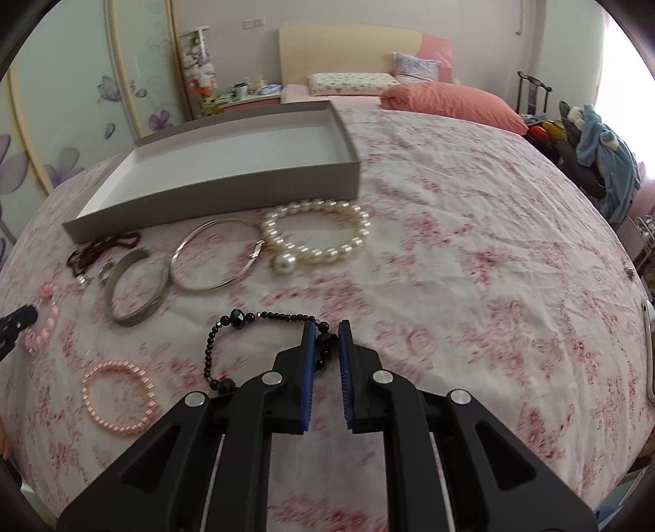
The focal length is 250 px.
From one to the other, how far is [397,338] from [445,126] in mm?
375

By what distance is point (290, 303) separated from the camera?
0.142 metres

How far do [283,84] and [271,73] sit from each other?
16.2cm

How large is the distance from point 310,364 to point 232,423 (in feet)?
0.127

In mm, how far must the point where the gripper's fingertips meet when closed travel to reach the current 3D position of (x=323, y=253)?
54

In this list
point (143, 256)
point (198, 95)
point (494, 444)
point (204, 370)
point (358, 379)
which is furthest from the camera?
point (198, 95)

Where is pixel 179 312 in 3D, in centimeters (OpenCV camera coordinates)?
(-9.3, 2.9, 13.8)

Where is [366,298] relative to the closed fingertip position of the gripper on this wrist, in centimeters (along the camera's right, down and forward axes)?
(2.1, -1.8, 1.3)

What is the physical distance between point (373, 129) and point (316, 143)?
0.097 metres

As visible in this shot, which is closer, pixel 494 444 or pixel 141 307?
pixel 494 444

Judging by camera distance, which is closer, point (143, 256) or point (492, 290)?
point (492, 290)

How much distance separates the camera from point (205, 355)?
0.120m

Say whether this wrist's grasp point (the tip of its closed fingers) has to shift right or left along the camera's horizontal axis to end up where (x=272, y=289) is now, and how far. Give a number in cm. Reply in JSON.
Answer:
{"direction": "left", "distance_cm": 3.3}

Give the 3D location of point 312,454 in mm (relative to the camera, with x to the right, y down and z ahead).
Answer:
(-6, 85, 90)

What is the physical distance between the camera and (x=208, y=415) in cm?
6.1

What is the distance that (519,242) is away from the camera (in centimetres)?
17.0

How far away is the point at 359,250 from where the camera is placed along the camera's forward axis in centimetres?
16.6

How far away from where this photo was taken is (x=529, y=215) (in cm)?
19.5

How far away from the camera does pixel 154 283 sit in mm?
151

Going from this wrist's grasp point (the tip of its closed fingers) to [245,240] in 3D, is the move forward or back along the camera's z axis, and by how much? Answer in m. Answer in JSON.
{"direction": "forward", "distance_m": 0.046}

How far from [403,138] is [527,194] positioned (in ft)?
0.572

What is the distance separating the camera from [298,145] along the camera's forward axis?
27.0 centimetres

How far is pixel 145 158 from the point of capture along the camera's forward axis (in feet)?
0.979

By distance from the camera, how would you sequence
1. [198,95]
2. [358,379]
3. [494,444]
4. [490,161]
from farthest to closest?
[198,95] → [490,161] → [358,379] → [494,444]

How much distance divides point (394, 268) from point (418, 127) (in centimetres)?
28.6

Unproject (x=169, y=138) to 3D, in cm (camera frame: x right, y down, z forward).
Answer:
(-24.5, -19.8, 30.0)

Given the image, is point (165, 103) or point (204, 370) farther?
point (165, 103)
